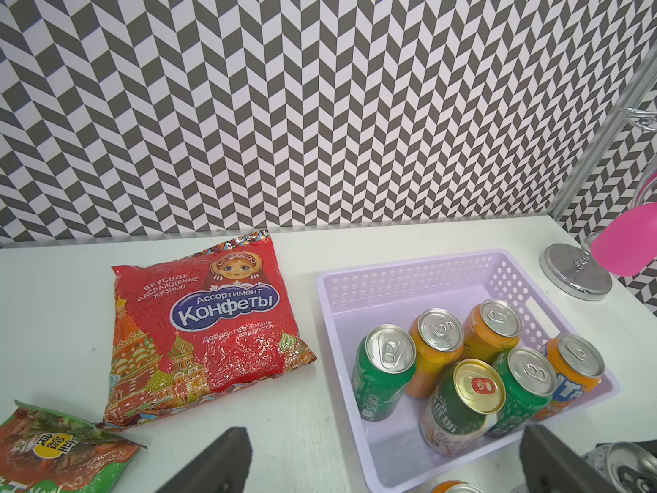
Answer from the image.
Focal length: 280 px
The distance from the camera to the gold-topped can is 0.284 meters.
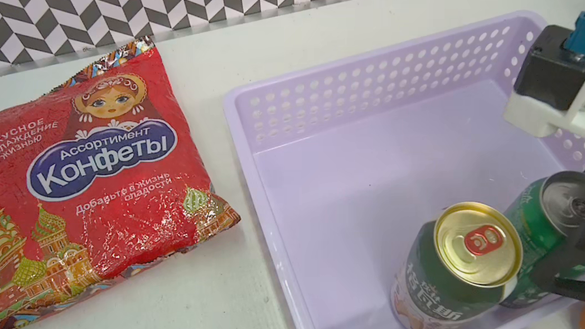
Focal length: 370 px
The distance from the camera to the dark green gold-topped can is 0.237 meters.
